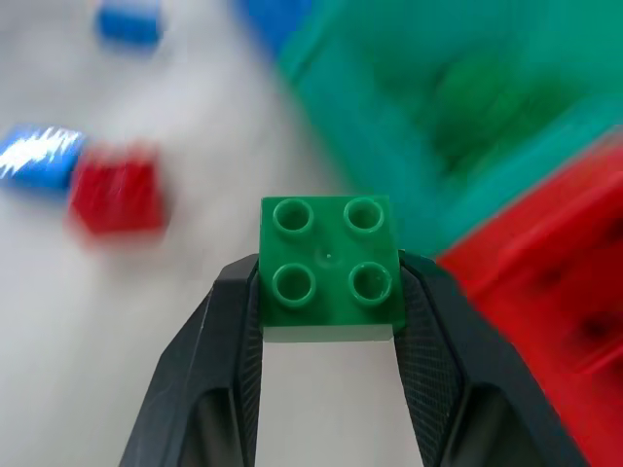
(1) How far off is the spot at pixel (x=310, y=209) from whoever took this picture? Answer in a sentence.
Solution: Looking through the camera, the spot at pixel (x=310, y=209) is about 9.1 cm away.
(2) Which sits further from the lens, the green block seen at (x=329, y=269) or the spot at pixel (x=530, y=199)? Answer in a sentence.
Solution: Depth comparison of the spot at pixel (x=530, y=199) and the green block seen at (x=329, y=269): the farther is the spot at pixel (x=530, y=199).
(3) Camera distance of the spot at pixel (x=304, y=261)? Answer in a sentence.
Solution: The spot at pixel (x=304, y=261) is at a depth of 8.7 cm.
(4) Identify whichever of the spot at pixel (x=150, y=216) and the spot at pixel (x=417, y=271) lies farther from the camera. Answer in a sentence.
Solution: Between the spot at pixel (x=150, y=216) and the spot at pixel (x=417, y=271), the greater distance from the camera belongs to the spot at pixel (x=150, y=216).
